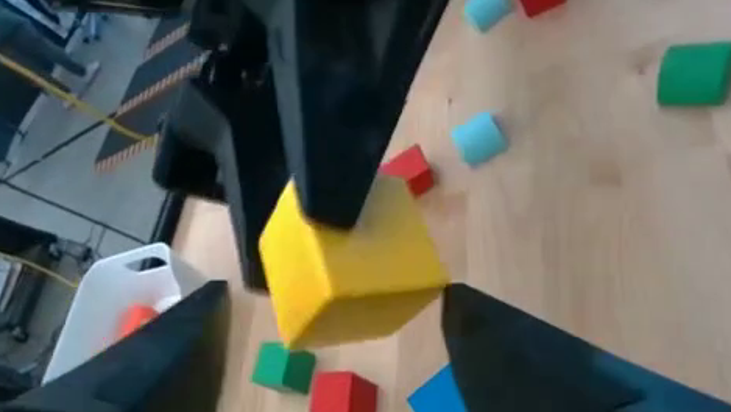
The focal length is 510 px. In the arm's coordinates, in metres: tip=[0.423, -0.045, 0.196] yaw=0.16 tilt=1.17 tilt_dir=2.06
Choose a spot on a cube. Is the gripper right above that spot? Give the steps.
Cube: at (353, 269)
Going straight down, the gripper lands at: (340, 311)
Offset right in the image ≈ 0.008 m
Offset up in the image ≈ 0.003 m
Image right, in the arm's axes = (cos(yaw), sin(yaw)) = (cos(0.16), sin(0.16)) = (0.987, 0.159)
Image up, in the arm's axes = (-sin(yaw), cos(yaw)) = (-0.159, 0.987)
Move = offset right * image right + offset up * image up = 0.008 * (0.987, 0.159) + 0.003 * (-0.159, 0.987) = (0.007, 0.004) m
Target = tip + move = (0.423, -0.045) + (0.007, 0.004) = (0.430, -0.041) m
Length of the move = sqrt(0.007^2 + 0.004^2) = 0.008 m
Lined up (within 0.02 m)? 0.008 < 0.02, so yes
